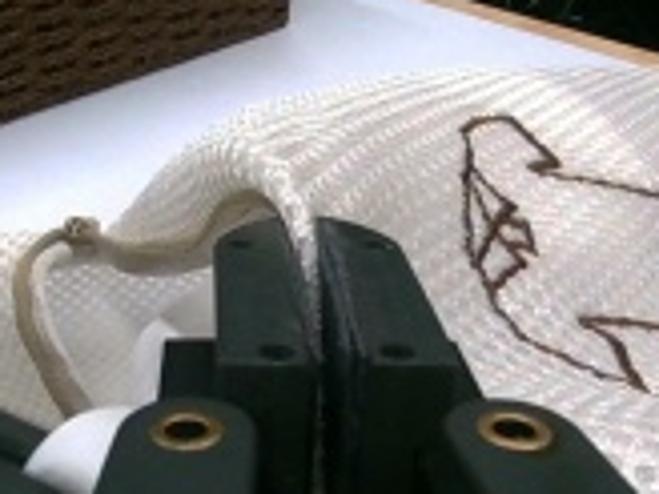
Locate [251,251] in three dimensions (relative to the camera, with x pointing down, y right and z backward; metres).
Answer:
(0.001, -0.010, -0.106)

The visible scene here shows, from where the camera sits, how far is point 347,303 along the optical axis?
3.52 inches

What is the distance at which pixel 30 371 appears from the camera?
0.199 meters

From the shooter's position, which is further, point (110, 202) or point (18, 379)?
point (110, 202)

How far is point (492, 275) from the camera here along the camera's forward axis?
0.203 metres

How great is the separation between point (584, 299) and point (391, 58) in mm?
294

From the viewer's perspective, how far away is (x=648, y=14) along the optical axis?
1750 millimetres

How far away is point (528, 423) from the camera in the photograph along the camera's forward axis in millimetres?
74

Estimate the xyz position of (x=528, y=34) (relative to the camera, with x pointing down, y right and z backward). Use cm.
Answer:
(-12.3, 11.3, -52.5)

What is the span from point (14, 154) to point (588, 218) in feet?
0.843

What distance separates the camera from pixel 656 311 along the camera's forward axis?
8.87 inches

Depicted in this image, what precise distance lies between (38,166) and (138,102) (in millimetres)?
73

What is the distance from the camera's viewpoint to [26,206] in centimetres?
34.3

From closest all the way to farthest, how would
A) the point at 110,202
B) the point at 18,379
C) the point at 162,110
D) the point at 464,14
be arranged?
the point at 18,379 < the point at 110,202 < the point at 162,110 < the point at 464,14

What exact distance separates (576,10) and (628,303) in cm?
183.4

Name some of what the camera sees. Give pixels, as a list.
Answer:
- drawstring [30,307]

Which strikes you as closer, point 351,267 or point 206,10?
point 351,267

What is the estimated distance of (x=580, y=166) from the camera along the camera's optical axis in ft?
0.732
